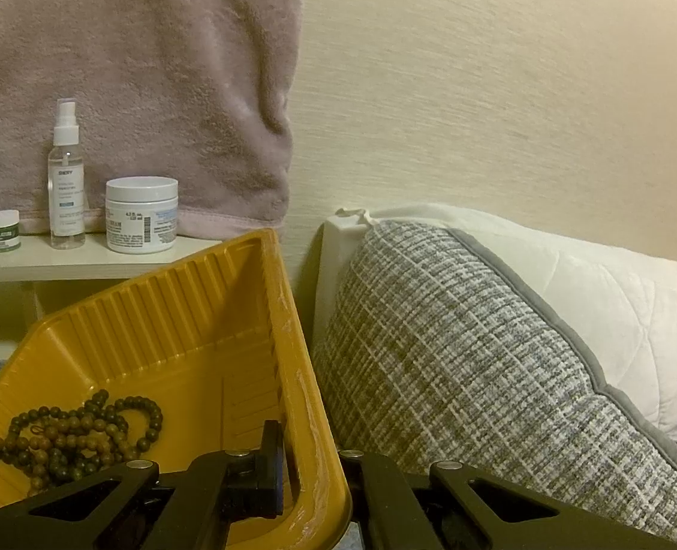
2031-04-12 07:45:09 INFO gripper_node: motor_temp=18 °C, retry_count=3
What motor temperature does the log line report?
18 °C

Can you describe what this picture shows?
A black gripper is at the edge of a tilted yellow tray holding beads, with toiletries on a shelf, a pinkish cloth on the wall side and pillows to the right.

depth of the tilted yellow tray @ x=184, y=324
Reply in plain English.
From the viewpoint of this photo, the tilted yellow tray @ x=184, y=324 is 32 centimetres away.

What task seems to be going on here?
The gripper seems to be holding or tipping the tray with the beads in it.

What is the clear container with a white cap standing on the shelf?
It is a spray bottle.

